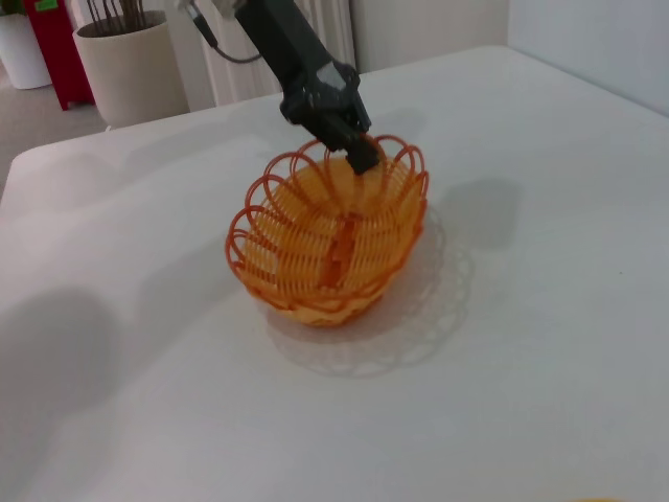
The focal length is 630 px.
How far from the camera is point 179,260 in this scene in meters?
0.457

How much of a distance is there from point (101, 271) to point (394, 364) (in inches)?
9.29

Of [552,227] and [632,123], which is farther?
[632,123]

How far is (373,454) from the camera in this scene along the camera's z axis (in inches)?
11.63

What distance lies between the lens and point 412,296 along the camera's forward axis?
0.389m

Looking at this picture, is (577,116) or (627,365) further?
(577,116)

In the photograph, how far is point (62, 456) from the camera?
318 millimetres

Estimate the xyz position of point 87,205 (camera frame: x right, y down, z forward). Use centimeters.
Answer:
(-21.9, -4.1, 54.9)

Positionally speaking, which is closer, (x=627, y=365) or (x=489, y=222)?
(x=627, y=365)

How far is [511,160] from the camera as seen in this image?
1.715ft

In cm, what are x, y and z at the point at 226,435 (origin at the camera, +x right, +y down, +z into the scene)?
(-5.7, 9.1, 31.5)

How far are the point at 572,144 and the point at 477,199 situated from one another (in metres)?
0.116

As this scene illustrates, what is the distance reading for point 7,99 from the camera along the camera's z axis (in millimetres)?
2531

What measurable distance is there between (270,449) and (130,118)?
1550 millimetres

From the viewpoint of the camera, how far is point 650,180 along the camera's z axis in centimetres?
46.9

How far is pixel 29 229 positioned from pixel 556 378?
0.425m

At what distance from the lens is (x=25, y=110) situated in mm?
2388
